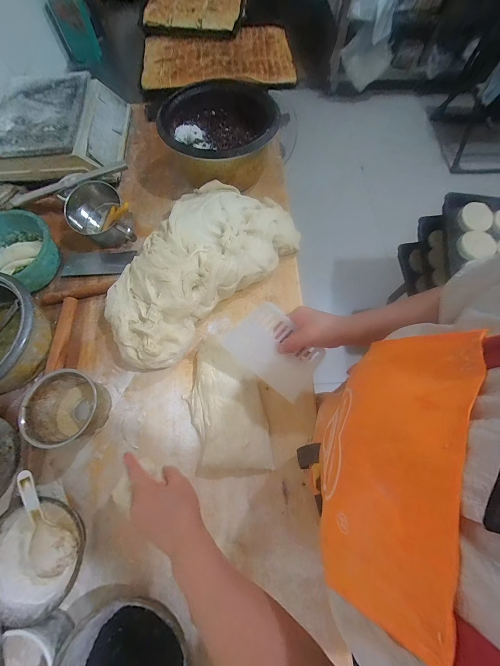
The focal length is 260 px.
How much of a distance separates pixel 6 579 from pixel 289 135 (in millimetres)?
1720

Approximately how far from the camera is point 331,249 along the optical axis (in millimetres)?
2155

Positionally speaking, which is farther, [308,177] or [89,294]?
[308,177]

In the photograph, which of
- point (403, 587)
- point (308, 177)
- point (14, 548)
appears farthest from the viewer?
point (308, 177)

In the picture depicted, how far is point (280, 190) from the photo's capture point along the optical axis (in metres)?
0.77

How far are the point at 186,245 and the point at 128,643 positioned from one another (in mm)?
697

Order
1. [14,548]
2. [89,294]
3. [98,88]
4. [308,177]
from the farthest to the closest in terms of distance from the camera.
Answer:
[308,177] → [98,88] → [89,294] → [14,548]

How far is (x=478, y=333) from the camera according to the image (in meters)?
0.21

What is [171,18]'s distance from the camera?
888 millimetres

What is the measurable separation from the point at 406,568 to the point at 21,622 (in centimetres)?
55.8

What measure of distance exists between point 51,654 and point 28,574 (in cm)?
11.6

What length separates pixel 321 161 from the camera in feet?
4.96

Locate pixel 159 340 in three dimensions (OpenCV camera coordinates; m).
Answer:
(-0.180, 0.016, 0.509)

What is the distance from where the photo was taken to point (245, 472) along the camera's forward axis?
0.49 m

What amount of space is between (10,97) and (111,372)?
31.74 inches

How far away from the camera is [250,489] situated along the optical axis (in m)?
0.49

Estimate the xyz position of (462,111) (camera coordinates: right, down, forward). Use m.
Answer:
(1.387, -1.448, 1.675)

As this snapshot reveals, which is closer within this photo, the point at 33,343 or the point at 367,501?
the point at 367,501

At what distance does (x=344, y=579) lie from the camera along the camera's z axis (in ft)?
0.74

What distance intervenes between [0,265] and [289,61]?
1091mm

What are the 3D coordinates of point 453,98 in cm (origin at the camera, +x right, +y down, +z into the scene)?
(131.8, -151.6, 166.1)

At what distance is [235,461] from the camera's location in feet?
1.52

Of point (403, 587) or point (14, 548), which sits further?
point (14, 548)
